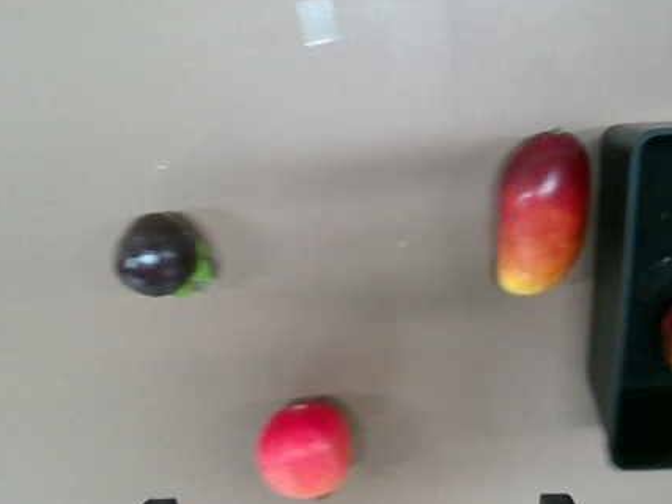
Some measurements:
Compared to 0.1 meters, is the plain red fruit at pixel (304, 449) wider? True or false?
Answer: False
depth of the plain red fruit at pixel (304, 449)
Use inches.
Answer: 18.9
